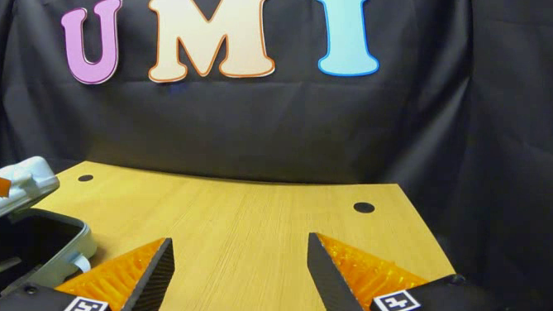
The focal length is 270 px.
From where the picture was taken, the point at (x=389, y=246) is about 19.6 inches away.
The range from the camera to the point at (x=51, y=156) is 30.9 inches.
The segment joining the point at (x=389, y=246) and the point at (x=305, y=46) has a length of 23.5 inches.
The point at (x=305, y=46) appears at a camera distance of 25.8 inches.
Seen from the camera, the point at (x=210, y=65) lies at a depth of 26.4 inches.
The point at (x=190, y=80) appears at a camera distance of 27.0 inches.
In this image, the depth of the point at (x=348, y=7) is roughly 24.3 inches.
